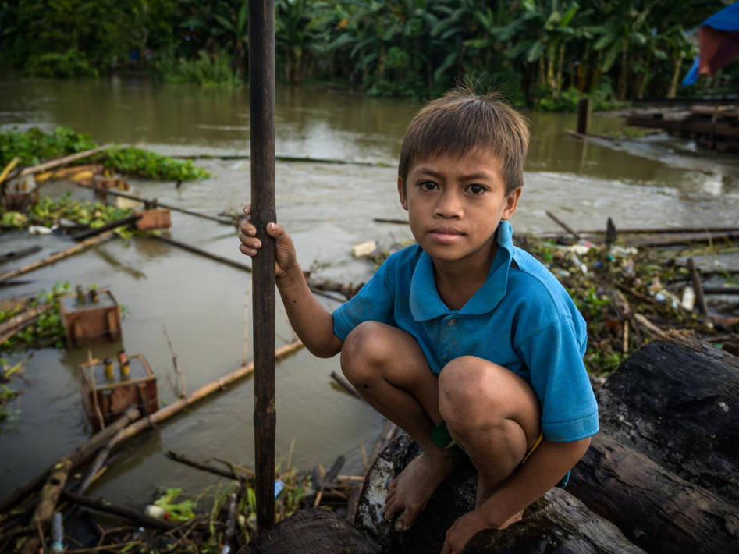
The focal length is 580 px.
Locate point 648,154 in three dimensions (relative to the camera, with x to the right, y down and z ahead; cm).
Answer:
(565, -247, 1165)

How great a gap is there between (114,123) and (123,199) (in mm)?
7999

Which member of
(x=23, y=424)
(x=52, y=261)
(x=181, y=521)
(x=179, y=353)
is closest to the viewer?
(x=181, y=521)

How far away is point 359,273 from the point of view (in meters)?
4.87

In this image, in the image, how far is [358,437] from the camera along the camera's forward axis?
9.65 ft

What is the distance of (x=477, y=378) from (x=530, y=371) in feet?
0.56

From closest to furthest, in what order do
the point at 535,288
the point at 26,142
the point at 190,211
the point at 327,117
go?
1. the point at 535,288
2. the point at 190,211
3. the point at 26,142
4. the point at 327,117

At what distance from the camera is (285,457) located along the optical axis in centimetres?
275

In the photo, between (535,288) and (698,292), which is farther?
(698,292)

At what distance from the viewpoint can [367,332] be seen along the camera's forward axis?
1.53 m

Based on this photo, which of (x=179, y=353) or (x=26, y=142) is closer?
(x=179, y=353)

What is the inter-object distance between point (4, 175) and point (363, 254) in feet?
13.1

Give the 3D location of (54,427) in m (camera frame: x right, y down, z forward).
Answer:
(-1.54, 0.73, 2.86)

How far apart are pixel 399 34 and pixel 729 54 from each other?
1176 centimetres

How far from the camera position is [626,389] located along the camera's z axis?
1.86 m

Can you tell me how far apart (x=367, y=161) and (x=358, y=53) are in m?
17.6

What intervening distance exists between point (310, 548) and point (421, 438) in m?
0.46

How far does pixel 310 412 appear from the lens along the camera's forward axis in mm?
3093

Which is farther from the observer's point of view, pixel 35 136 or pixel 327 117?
pixel 327 117

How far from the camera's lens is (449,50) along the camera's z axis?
846 inches

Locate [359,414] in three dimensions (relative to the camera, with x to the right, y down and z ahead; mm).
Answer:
(-54, 737, 3122)

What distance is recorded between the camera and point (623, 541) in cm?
126

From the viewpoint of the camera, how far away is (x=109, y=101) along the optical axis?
1735cm
